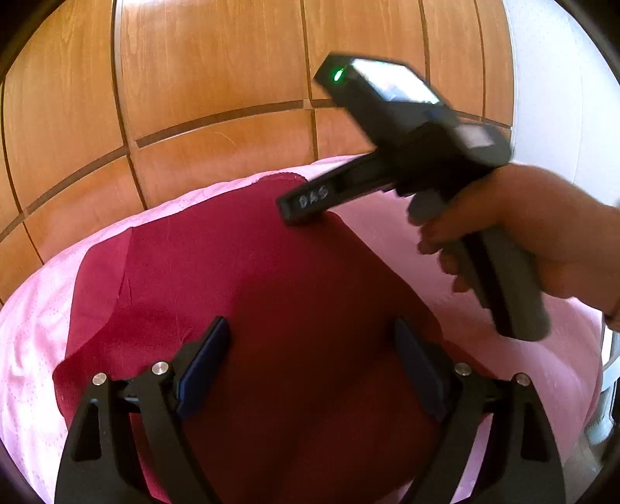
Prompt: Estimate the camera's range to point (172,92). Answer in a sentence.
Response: In this image, the depth of point (172,92) is roughly 11.8 in.

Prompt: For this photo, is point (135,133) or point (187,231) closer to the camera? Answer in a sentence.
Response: In this photo, of point (135,133) and point (187,231), the one closer to the camera is point (187,231).

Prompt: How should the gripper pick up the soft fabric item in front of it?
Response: Pinch a fold of the cloth between the jaws and lift slowly so it doesn't slip or snag.

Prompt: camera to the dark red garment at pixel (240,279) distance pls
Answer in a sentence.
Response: Measured from the camera, the dark red garment at pixel (240,279) is 5.5 in away.

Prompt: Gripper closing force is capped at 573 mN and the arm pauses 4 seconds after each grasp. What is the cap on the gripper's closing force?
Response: The closing force is capped at 573 mN.

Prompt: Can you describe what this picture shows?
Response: A gripper camera looks at a dark red cloth on a pink surface, with a hand holding a dark grey handheld device on the right and wooden panels behind.

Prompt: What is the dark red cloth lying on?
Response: It is lying on a pink fabric-covered surface.

